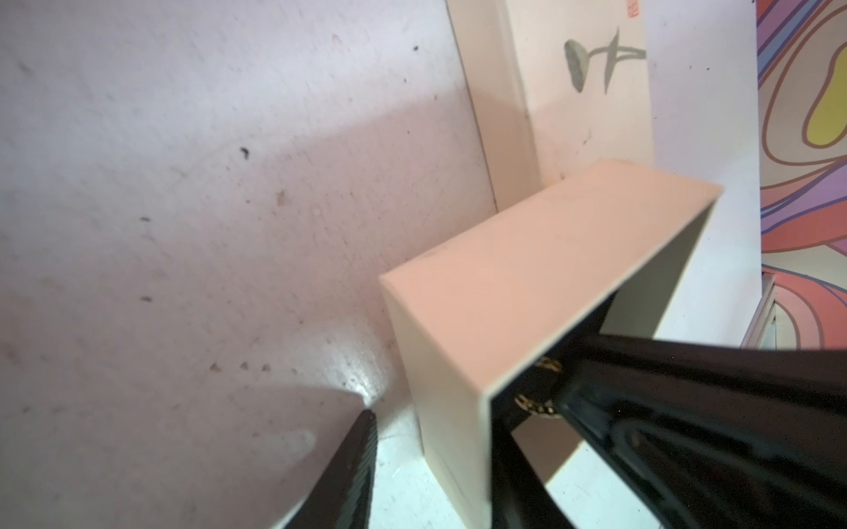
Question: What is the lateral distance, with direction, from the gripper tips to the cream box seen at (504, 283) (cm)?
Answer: 1.7 centimetres to the right

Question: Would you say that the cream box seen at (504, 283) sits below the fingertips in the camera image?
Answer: no

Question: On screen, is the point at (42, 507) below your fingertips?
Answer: yes

